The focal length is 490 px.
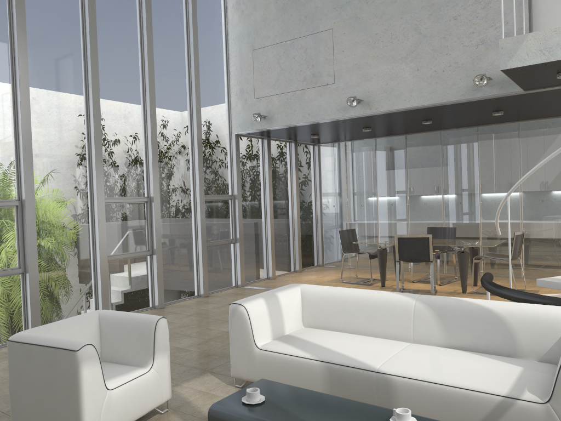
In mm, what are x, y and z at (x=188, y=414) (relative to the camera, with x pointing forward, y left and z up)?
(3489, 663, -1466)

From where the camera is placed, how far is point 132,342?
3490 mm

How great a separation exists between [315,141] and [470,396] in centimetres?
767

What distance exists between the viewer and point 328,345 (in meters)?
3.72

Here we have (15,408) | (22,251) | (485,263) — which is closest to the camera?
(15,408)

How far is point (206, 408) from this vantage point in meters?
3.58

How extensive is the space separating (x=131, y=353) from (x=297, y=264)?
6.66 m

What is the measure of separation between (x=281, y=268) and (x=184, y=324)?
381 centimetres

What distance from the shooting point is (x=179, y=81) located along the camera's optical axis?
298 inches

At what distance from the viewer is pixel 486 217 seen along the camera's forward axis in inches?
341

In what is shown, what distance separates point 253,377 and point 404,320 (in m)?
1.26

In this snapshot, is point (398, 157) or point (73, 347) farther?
point (398, 157)

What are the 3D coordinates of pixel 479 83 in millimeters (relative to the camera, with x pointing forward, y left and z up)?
(5893, -2409, 1545)

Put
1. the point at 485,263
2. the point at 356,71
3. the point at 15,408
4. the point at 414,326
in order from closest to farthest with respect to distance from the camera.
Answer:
the point at 15,408
the point at 414,326
the point at 356,71
the point at 485,263

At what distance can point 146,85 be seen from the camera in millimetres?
6979

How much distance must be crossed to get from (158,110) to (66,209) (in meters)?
2.07

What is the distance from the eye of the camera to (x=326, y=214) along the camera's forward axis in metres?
10.6

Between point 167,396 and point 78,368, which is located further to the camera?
point 167,396

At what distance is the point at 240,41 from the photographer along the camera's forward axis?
27.2 ft

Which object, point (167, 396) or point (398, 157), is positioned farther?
point (398, 157)

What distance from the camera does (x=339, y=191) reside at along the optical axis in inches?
409

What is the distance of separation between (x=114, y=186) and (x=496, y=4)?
17.6 feet

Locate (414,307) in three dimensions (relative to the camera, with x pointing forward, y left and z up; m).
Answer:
(3.78, -1.04, -0.75)
